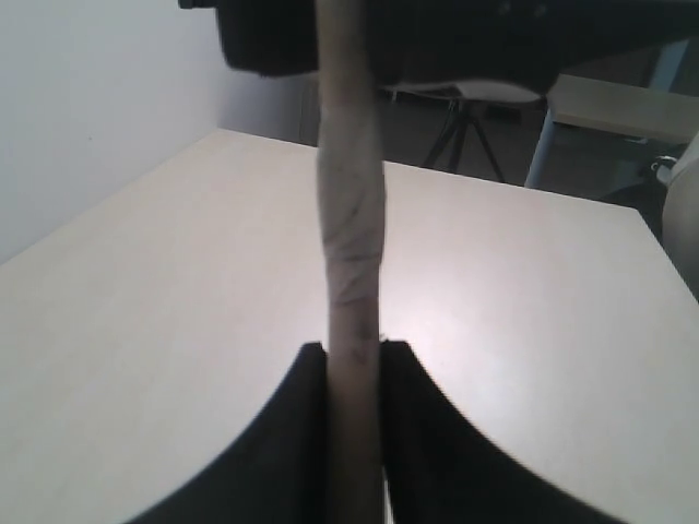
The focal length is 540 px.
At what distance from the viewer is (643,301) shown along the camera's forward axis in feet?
1.998

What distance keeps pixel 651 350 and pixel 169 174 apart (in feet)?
1.992

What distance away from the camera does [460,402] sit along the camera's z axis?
431 mm

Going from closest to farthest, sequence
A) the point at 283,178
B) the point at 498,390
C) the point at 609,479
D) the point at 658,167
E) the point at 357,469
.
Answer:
the point at 357,469 < the point at 609,479 < the point at 498,390 < the point at 283,178 < the point at 658,167

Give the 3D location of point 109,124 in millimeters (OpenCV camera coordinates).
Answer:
(-273, -130, 623)

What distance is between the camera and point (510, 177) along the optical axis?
2.429 metres

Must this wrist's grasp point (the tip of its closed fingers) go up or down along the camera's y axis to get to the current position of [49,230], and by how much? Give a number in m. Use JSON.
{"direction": "up", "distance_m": 0.039}

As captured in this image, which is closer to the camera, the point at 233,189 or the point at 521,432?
the point at 521,432

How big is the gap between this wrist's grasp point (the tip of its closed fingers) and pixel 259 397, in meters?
0.309

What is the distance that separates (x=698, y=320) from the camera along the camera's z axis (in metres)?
0.590

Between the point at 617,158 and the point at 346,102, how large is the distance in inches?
102.44

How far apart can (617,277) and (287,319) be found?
41.0 centimetres

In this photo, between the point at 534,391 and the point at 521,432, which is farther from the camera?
the point at 534,391

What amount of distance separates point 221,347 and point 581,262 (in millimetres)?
460

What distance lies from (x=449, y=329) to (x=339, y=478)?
0.433 meters

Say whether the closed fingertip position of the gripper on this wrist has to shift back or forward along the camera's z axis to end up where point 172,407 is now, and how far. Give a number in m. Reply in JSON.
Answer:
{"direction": "forward", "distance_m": 0.269}

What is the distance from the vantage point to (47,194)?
548mm

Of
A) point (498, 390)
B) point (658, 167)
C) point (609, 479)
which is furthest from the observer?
point (658, 167)

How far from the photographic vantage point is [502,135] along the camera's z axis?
300.3 centimetres

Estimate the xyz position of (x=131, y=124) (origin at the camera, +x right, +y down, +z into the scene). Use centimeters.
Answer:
(-26.6, -13.9, 66.6)

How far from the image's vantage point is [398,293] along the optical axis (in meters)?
0.556

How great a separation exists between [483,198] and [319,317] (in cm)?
40.9

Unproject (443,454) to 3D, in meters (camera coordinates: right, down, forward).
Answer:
(0.013, 0.029, 0.073)

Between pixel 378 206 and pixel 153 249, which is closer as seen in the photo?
pixel 378 206

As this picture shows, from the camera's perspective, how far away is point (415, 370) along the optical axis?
3.94 inches

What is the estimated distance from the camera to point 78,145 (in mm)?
578

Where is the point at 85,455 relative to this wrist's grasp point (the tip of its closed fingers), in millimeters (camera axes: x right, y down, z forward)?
(-169, 108, 228)
